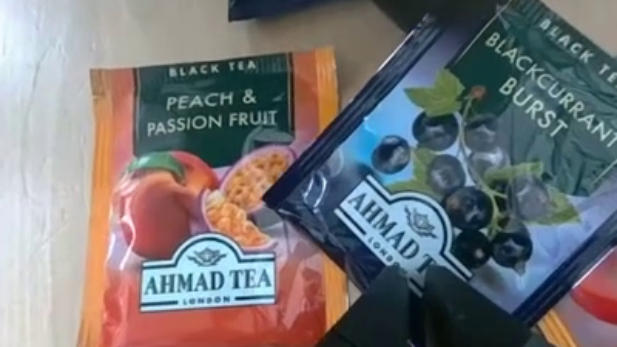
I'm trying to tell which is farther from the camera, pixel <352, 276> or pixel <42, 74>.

pixel <42, 74>

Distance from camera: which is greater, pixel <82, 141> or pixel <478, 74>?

pixel <82, 141>

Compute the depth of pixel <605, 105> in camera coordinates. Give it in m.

0.100m

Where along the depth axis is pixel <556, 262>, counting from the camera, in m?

0.097m

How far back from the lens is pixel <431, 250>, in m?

0.105m

